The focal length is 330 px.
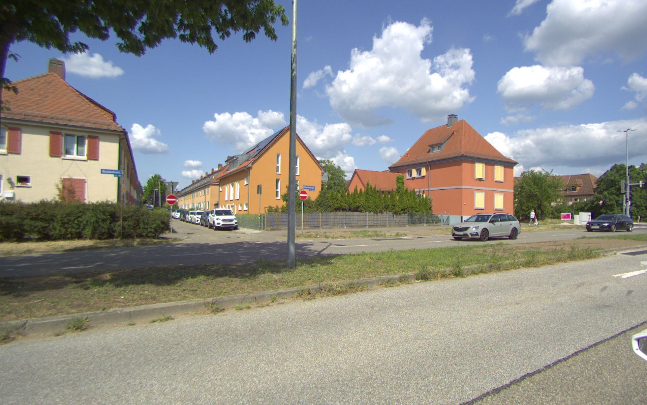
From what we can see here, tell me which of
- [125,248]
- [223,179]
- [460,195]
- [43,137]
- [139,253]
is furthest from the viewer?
[223,179]

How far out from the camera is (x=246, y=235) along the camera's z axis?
1869 centimetres

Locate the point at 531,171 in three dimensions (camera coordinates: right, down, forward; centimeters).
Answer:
(2490, -384, 4019)

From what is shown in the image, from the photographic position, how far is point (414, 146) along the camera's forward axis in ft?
129

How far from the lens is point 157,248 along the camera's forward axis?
12.3 meters

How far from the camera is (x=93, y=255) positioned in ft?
34.6

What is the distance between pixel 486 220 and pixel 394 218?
11628 millimetres

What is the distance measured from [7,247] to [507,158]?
37870 mm

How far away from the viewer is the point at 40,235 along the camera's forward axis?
14460 millimetres

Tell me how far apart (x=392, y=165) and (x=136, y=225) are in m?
29.7

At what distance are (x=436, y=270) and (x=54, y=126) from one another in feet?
77.8

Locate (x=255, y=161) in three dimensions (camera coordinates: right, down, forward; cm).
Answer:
(-799, -475, 3778)

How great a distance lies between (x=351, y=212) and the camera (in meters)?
27.0

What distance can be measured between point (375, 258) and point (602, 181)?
86860 mm

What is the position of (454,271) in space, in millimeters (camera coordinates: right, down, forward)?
(2806, 1398, 7274)

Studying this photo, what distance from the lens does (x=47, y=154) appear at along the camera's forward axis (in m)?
20.0

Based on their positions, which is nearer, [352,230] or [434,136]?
[352,230]

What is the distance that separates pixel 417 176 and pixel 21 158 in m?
32.4

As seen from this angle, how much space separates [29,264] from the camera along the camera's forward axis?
8691mm

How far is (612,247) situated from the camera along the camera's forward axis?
12.0 m

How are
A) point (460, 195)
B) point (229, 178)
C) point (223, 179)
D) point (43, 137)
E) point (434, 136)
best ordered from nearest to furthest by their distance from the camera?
point (43, 137), point (460, 195), point (434, 136), point (229, 178), point (223, 179)

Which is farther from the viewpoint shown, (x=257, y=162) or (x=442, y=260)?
(x=257, y=162)

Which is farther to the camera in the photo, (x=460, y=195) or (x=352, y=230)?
(x=460, y=195)
